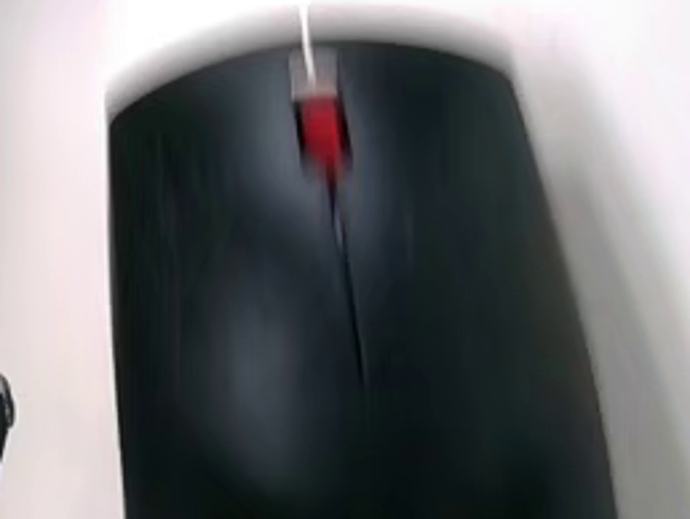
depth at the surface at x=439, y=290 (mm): 126
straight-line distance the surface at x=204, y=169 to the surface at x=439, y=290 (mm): 33
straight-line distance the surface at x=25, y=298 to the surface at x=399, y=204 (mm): 64
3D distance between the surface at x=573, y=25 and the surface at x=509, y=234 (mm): 62
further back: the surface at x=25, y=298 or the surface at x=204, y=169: surface at x=25, y=298
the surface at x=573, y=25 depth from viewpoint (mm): 184
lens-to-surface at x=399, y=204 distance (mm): 130
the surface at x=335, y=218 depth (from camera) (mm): 127
